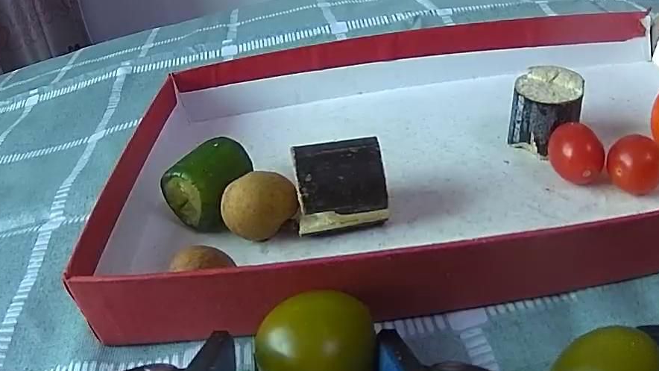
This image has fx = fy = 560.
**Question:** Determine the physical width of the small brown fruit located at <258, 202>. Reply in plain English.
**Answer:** The physical width of the small brown fruit located at <258, 202> comes out to 3.0 cm.

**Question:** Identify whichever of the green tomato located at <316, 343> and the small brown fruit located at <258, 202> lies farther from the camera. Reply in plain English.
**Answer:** In this photo, of the green tomato located at <316, 343> and the small brown fruit located at <258, 202>, the more distant one is the small brown fruit.

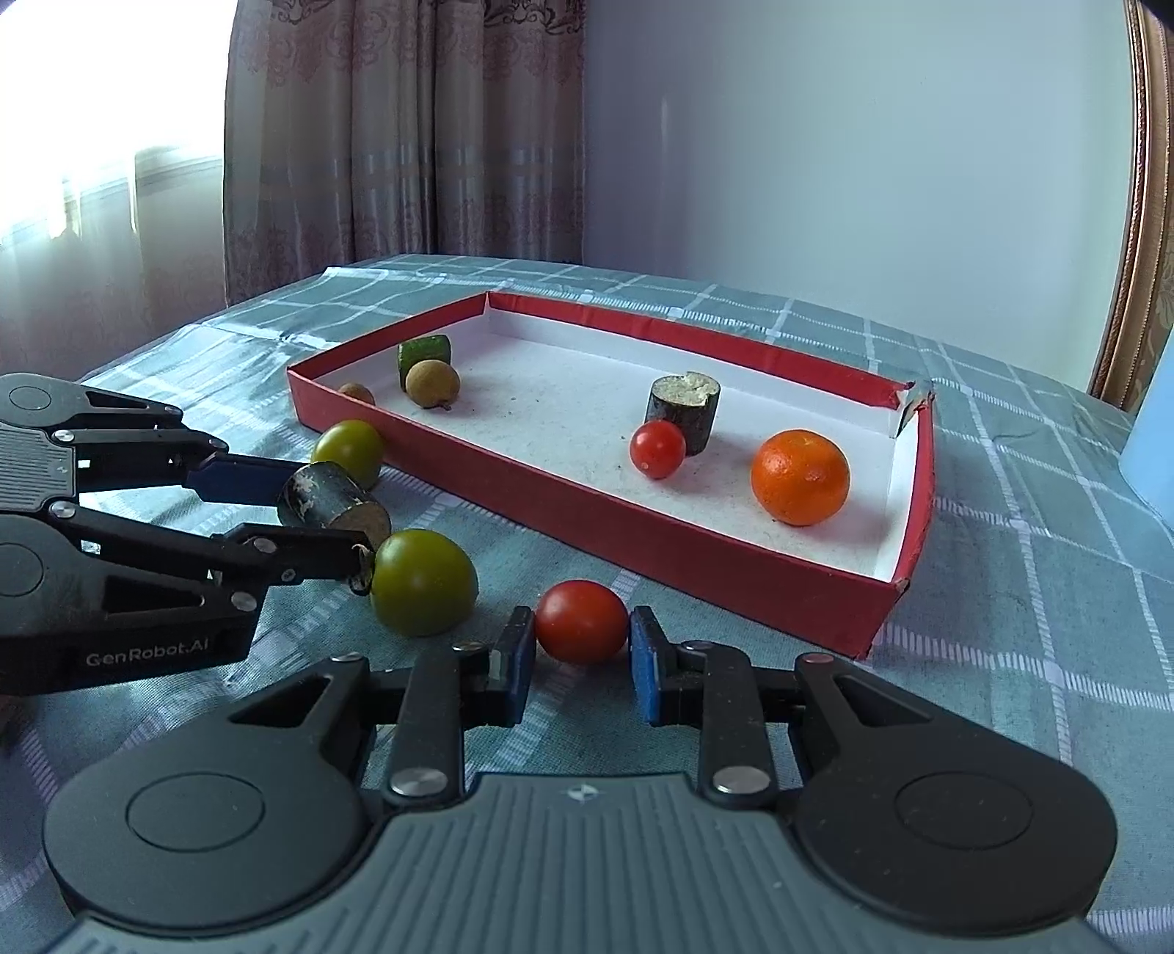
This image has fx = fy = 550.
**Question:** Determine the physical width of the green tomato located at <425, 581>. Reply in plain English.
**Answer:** The physical width of the green tomato located at <425, 581> comes out to 3.4 cm.

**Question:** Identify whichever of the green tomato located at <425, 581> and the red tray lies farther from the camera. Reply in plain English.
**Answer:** In this photo, of the green tomato located at <425, 581> and the red tray, the more distant one is the red tray.

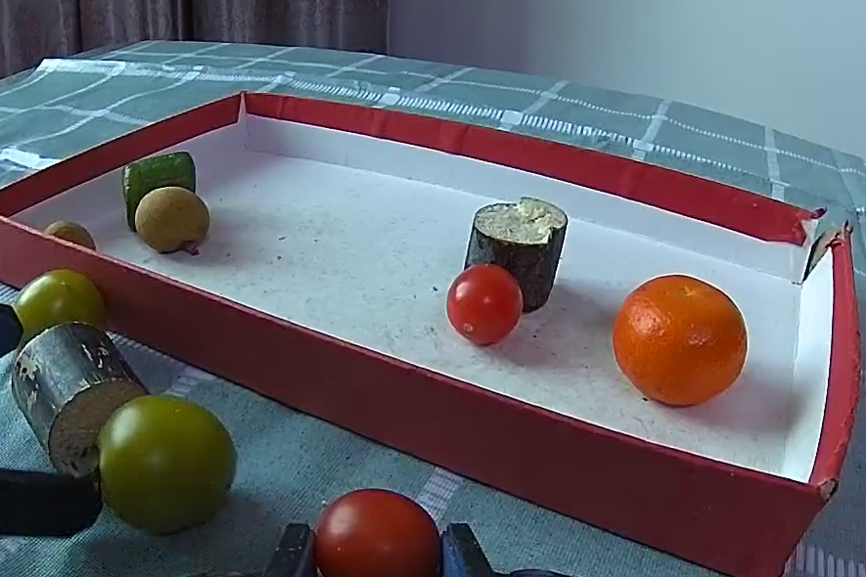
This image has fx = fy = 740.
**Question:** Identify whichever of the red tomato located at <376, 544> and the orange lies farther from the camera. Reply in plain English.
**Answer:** In this photo, of the red tomato located at <376, 544> and the orange, the more distant one is the orange.

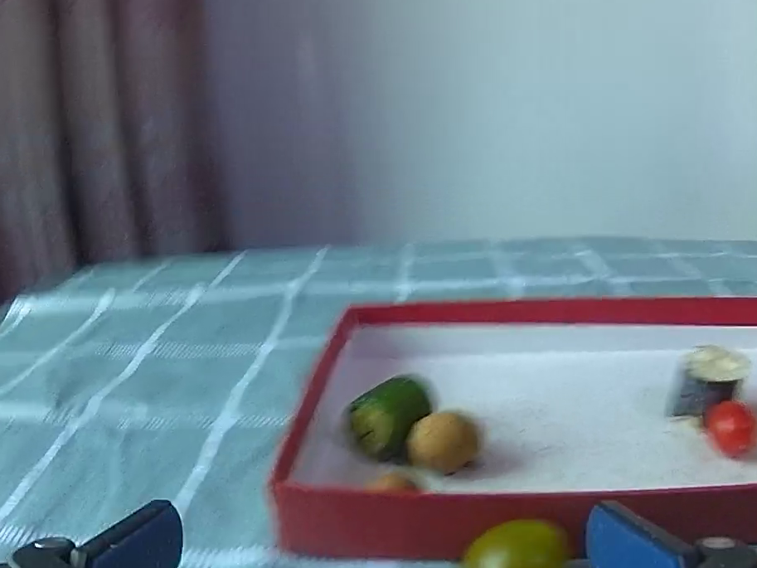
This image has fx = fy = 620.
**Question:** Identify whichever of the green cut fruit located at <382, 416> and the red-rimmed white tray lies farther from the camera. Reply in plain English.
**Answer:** In this photo, of the green cut fruit located at <382, 416> and the red-rimmed white tray, the more distant one is the red-rimmed white tray.

